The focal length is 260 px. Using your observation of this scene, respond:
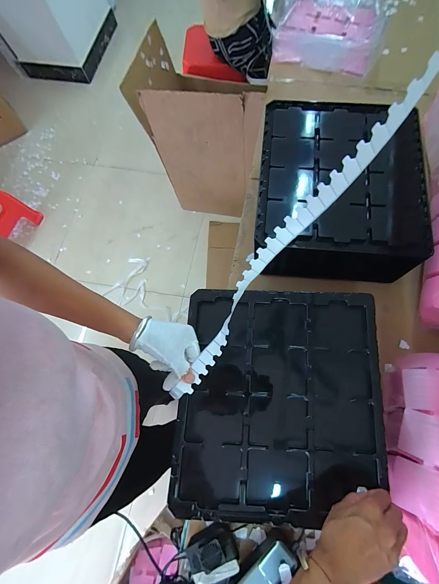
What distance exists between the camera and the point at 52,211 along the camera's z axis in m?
1.710

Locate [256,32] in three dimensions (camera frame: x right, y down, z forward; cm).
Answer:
(17.4, -109.1, 119.2)

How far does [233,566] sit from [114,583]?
0.679m

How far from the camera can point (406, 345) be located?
533 millimetres

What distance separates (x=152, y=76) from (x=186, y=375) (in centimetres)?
127.4

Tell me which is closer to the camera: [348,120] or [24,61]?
[348,120]

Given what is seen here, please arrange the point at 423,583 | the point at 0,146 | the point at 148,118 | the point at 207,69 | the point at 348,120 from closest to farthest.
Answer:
the point at 423,583
the point at 348,120
the point at 148,118
the point at 207,69
the point at 0,146

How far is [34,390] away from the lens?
229 millimetres

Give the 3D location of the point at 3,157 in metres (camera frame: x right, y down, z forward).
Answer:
(-1.332, -0.825, 1.877)

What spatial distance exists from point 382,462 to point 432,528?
12.3 cm

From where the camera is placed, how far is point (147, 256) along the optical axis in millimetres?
1539

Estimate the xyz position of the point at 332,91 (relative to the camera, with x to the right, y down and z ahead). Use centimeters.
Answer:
(37.9, -64.3, 86.9)

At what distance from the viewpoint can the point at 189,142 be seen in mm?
1203

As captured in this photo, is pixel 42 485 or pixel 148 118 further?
pixel 148 118

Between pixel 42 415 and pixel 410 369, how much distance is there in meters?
0.521

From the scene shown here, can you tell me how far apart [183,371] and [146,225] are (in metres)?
1.356

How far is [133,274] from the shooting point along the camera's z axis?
1.515 m

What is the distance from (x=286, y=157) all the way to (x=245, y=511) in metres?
0.667

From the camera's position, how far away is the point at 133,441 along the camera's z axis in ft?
1.450

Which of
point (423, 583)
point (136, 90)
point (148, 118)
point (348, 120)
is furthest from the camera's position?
point (148, 118)

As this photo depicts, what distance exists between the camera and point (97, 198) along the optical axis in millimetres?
1716

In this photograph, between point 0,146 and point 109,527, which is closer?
point 109,527

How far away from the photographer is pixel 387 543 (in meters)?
0.260
